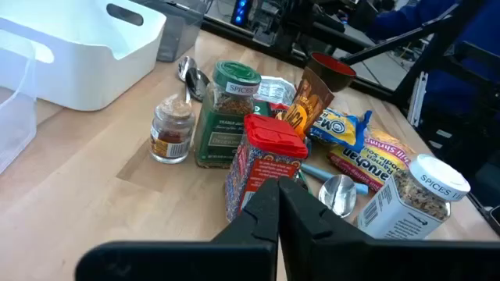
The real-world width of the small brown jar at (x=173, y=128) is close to 1.5 inches.
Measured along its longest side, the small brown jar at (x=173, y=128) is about 2.7 inches.
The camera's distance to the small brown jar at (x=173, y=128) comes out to 9.2 inches.
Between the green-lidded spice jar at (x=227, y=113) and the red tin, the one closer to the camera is the red tin.
